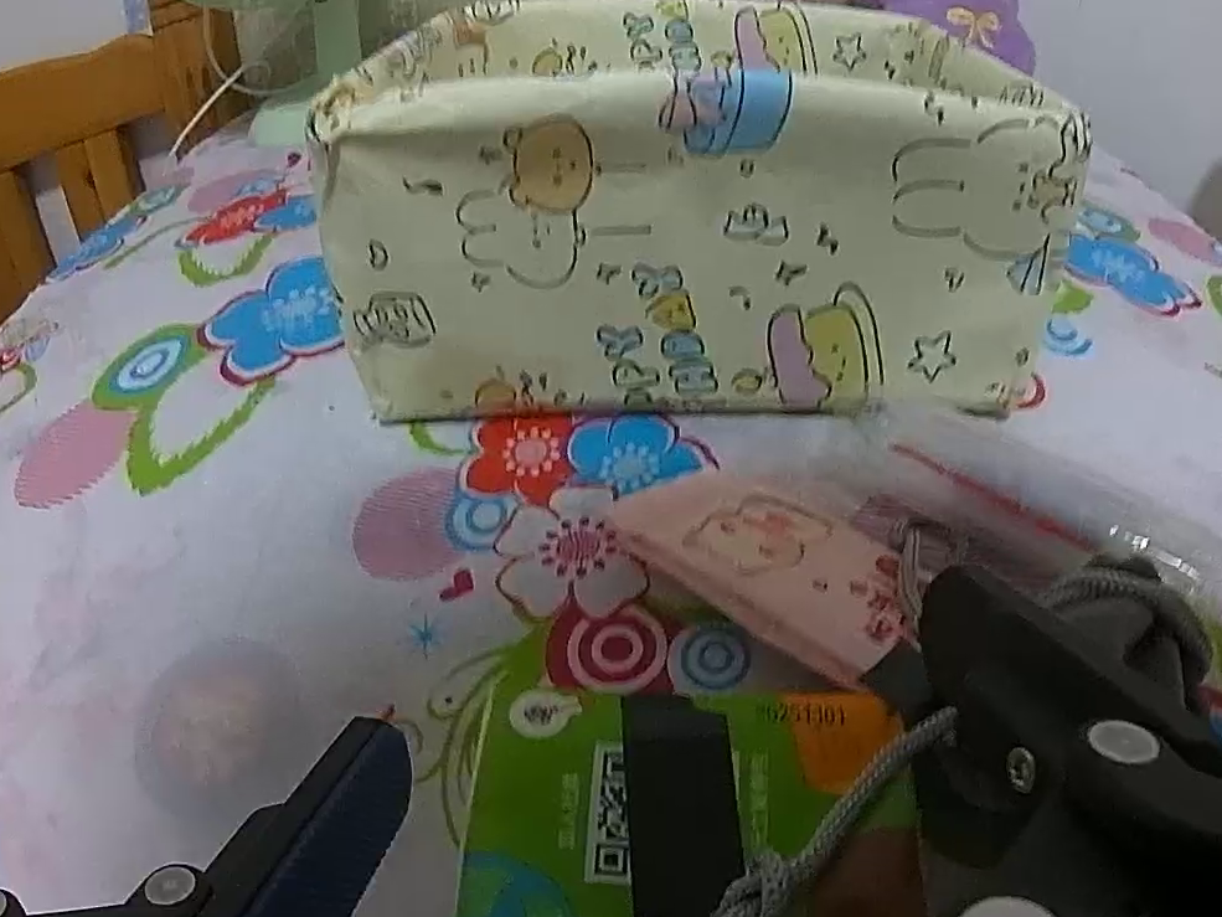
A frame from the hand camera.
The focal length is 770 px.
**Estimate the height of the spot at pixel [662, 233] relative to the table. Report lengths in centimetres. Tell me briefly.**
The spot at pixel [662, 233] is 6.0 centimetres above the table.

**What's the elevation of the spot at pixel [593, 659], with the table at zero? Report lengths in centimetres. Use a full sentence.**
Measured up from the table, the spot at pixel [593, 659] is at 0.0 centimetres.

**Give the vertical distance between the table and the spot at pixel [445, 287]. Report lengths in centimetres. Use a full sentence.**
Measured up from the table, the spot at pixel [445, 287] is at 4.9 centimetres.

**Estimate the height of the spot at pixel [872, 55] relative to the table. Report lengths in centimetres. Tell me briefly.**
The spot at pixel [872, 55] is 8.0 centimetres above the table.

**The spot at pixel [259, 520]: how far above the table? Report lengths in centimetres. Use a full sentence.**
Measured up from the table, the spot at pixel [259, 520] is at 0.0 centimetres.

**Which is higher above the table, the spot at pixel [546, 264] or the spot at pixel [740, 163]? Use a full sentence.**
Of the spot at pixel [546, 264] and the spot at pixel [740, 163], the spot at pixel [740, 163] is higher.

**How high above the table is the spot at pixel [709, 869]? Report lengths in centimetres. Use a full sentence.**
Relative to the table, the height of the spot at pixel [709, 869] is 2.4 centimetres.

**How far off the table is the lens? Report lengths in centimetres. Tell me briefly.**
The camera is 13.7 centimetres above the table.

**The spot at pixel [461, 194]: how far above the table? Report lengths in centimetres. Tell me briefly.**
The spot at pixel [461, 194] is 7.3 centimetres above the table.

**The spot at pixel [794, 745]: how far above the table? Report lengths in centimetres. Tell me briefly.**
The spot at pixel [794, 745] is 2.3 centimetres above the table.

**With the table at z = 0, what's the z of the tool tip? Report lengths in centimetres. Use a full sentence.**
To bring its tips level with the table, the hand must descend 2.0 centimetres.

